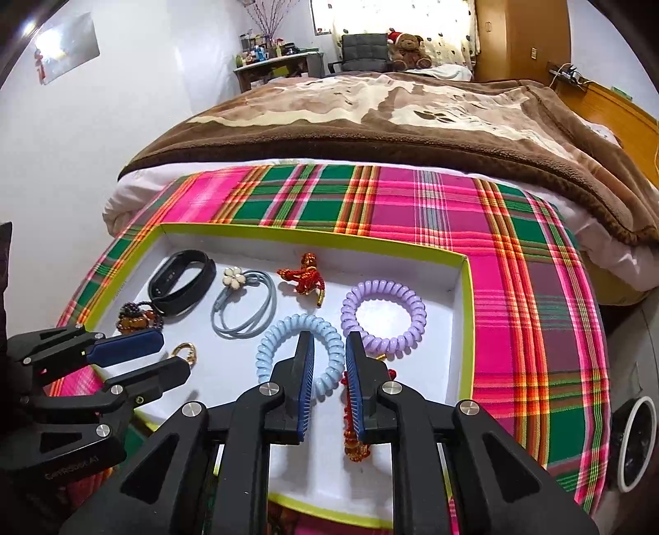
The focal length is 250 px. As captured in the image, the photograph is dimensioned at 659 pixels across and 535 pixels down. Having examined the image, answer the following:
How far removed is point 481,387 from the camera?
11.8 centimetres

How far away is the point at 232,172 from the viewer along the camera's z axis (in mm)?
322

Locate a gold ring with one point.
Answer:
(185, 352)

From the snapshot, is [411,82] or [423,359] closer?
[423,359]

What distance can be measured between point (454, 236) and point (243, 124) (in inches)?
27.49

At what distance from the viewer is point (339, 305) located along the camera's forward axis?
0.17 meters

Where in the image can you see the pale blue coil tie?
(272,350)

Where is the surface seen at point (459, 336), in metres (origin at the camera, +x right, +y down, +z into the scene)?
(0.075, 0.035, 0.128)

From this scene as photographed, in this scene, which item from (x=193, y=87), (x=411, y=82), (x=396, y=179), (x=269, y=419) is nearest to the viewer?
(x=269, y=419)

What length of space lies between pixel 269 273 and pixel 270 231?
3.2cm

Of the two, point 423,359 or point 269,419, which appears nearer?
point 269,419

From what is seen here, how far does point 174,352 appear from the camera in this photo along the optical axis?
0.505 ft

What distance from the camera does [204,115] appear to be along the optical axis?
69.3cm

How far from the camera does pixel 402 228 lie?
0.688ft

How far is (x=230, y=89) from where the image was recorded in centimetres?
169.0

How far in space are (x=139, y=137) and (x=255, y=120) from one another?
110.0 cm

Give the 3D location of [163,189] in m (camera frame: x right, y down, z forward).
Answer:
(-0.277, -0.146, 0.346)

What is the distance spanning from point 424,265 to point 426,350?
53 millimetres

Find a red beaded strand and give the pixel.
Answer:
(356, 450)

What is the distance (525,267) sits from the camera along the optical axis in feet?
0.54
